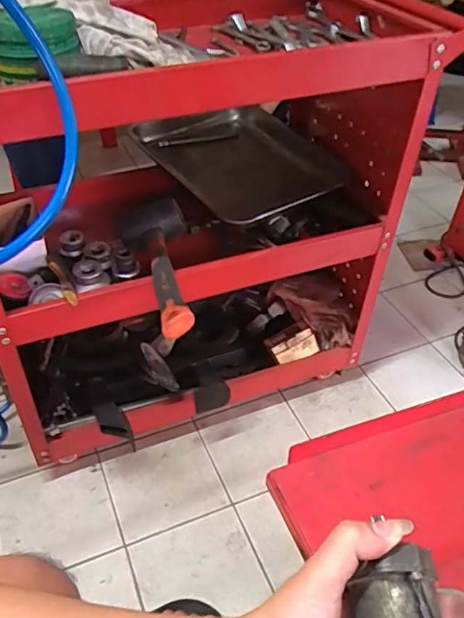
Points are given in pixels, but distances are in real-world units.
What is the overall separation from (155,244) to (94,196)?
263 millimetres

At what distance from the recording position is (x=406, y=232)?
1.606m

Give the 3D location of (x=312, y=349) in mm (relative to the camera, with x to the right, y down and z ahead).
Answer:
(159, 80, 1066)

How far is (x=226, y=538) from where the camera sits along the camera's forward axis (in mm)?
920

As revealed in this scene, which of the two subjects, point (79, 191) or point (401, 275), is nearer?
point (79, 191)

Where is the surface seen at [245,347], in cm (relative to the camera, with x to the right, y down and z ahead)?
(2.7, 7.8, 108.1)

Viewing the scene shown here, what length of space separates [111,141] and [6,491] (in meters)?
1.403

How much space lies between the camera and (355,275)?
107.6cm

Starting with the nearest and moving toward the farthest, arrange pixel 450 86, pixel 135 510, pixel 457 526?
pixel 457 526 < pixel 135 510 < pixel 450 86

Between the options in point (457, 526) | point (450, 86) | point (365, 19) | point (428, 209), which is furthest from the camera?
point (450, 86)

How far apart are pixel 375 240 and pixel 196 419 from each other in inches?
19.76

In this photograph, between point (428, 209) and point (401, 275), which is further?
point (428, 209)

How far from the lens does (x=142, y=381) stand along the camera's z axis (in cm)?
102.0

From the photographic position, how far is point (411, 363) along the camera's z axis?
4.017ft

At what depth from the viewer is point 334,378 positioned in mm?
1196

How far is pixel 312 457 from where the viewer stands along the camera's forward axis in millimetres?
670

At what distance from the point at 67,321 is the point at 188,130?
1.869 ft

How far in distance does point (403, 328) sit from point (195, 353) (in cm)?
53.1

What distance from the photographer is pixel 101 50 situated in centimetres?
61.3

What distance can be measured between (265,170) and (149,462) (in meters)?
0.611

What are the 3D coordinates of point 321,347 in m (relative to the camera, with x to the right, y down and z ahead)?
(0.180, 0.079, 1.093)

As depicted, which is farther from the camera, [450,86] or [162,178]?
[450,86]

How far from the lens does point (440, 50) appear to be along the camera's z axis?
2.382ft
